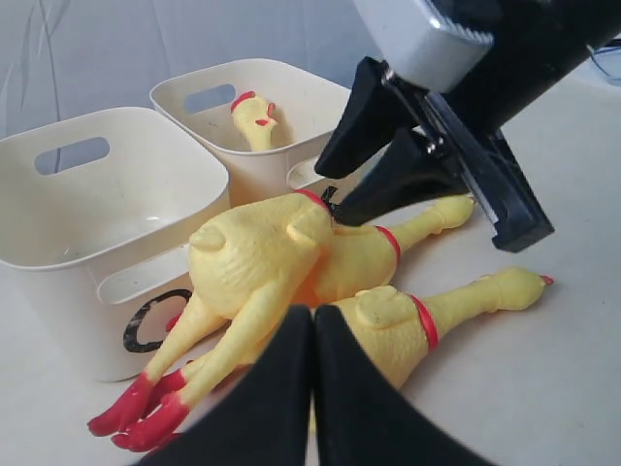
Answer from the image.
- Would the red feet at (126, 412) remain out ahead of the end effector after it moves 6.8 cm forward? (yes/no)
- Yes
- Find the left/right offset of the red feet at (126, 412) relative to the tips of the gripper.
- Left: 11.4 cm
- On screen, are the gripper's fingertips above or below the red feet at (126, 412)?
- Above
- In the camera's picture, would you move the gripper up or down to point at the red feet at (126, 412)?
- Down
